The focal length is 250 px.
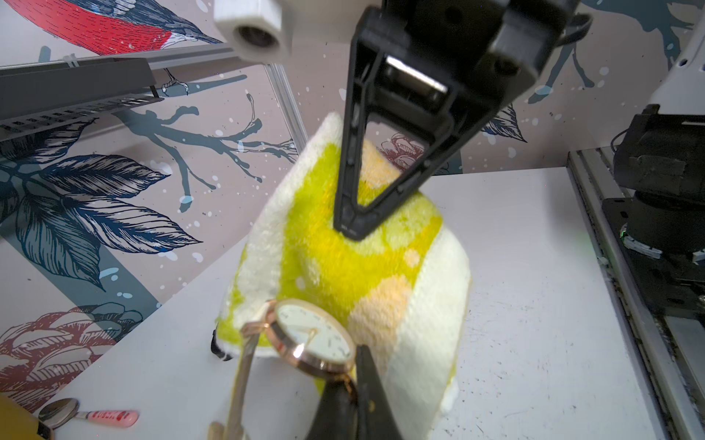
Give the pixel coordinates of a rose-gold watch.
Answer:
(315, 333)

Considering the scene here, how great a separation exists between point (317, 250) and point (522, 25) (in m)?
0.106

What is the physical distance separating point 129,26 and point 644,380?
2.962 ft

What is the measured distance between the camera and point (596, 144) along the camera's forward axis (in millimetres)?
517

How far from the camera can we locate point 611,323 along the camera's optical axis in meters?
0.249

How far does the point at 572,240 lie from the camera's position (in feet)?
1.137

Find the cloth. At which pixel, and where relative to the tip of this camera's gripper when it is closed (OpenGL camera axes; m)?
[343, 262], offset (-0.003, 0.031, -0.015)

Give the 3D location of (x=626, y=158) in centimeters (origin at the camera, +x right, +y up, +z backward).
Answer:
(29.1, 5.6, -26.0)

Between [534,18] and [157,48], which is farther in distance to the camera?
[157,48]

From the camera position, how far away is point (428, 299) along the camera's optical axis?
0.096m

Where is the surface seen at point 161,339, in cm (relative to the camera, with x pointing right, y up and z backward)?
(-32.9, -20.3, -43.1)

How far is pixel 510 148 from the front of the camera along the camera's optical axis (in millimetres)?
589

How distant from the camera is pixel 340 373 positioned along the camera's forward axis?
0.232 ft

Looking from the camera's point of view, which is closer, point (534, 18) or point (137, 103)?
point (534, 18)

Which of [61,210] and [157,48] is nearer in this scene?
[61,210]

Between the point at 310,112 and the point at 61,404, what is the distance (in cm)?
77.6

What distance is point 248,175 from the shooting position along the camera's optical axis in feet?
2.387

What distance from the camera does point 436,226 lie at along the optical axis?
0.366ft

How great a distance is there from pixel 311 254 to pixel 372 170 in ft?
0.153
